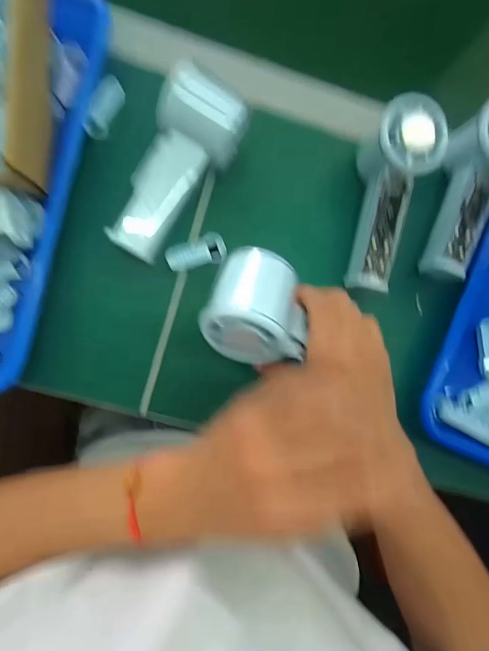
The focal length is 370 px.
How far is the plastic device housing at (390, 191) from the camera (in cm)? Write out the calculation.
Opposite edges: (428, 96), (346, 288)
True size ≈ 18.2 cm
Size in pixels = √((428 - 346)² + (288 - 96)²) = 209 px
Depth = focal length × true size / size in pixels = 370 × 18.2 / 209 = 32.2 cm
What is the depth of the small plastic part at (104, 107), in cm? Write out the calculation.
Opposite edges: (118, 80), (88, 135)
True size ≈ 5.3 cm
Size in pixels = √((118 - 88)² + (135 - 80)²) = 63 px
Depth = focal length × true size / size in pixels = 370 × 5.3 / 63 = 31.1 cm
